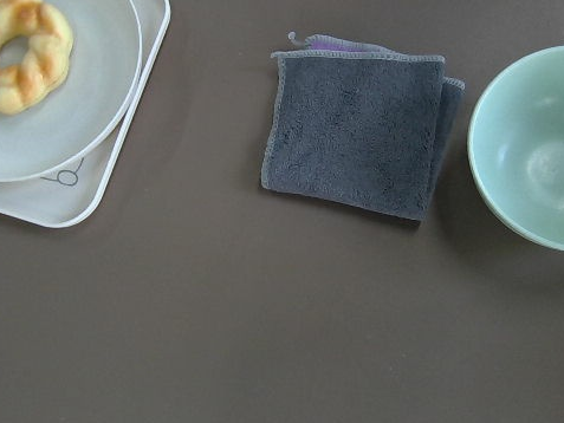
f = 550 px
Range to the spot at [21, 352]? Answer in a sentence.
The spot at [21, 352] appears at a camera distance of 41.7cm.

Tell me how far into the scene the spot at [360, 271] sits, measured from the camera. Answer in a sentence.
Seen from the camera, the spot at [360, 271] lies at a depth of 38.6cm.

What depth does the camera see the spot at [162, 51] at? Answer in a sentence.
Along the camera's viewing axis, the spot at [162, 51] is 45.6cm out.

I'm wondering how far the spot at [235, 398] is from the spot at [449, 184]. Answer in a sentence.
As the crow flies, the spot at [449, 184] to the spot at [235, 398] is 21.3cm.

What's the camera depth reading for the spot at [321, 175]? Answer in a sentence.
From the lens, the spot at [321, 175] is about 39.6cm away.

